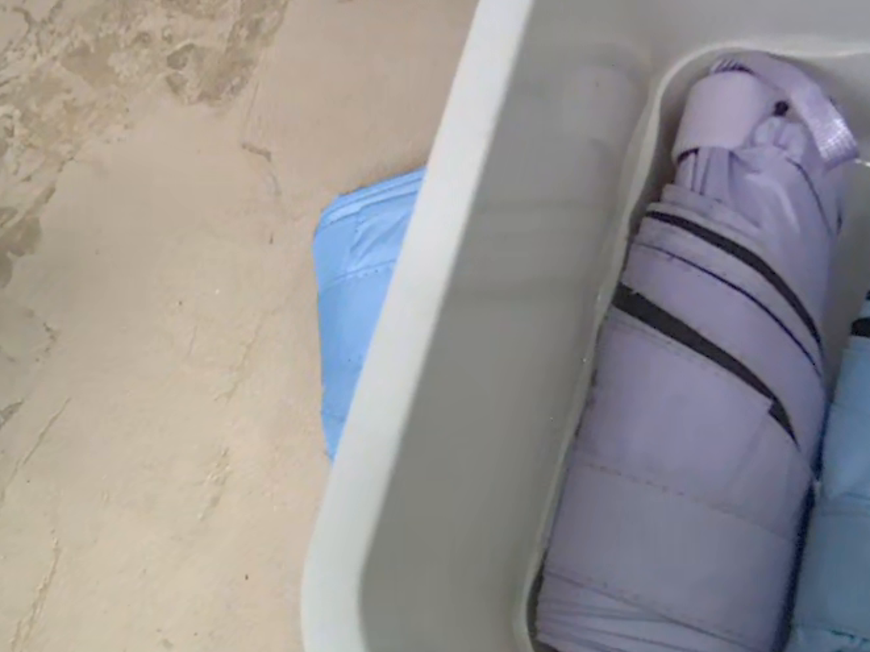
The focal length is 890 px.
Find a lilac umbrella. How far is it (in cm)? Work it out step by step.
Pixel: (698, 399)
Opposite edges: (594, 357), (825, 409)
Size in the image = sqrt((825 - 594)^2 + (409 - 357)^2) = 237 px
True size: about 5.9 cm
Depth = focal length * true size / size in the image = 890 * 5.9 / 237 = 22.2 cm
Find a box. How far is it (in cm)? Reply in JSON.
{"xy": [427, 319], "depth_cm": 16.5}
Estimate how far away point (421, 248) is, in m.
0.169
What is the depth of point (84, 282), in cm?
39.9
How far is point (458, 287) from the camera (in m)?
0.170
